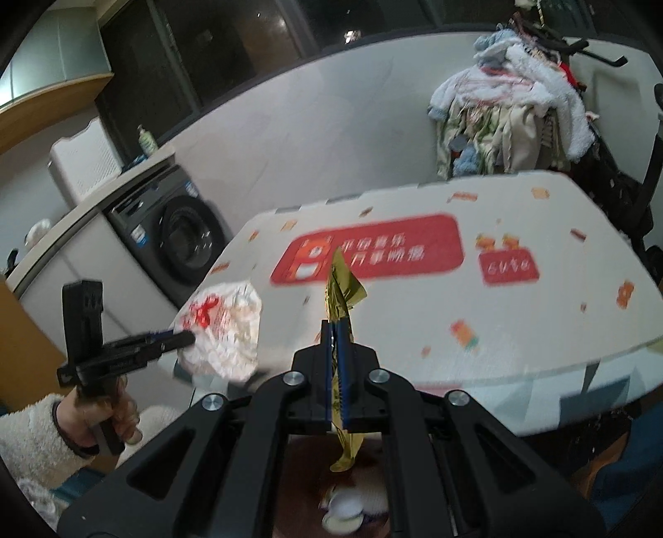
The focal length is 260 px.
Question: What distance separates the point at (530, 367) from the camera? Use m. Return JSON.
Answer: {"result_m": 0.206}

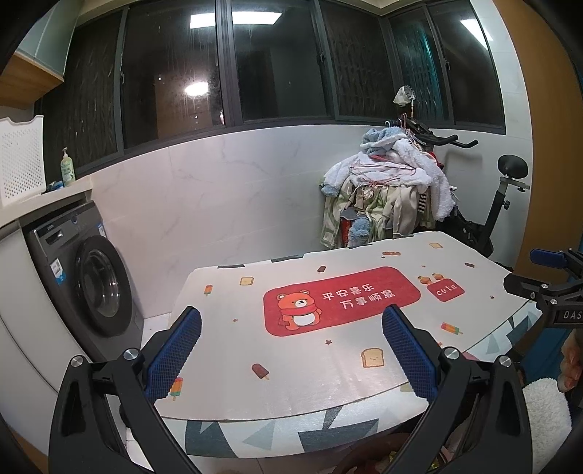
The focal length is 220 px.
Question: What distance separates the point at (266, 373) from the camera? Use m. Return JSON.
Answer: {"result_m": 0.351}

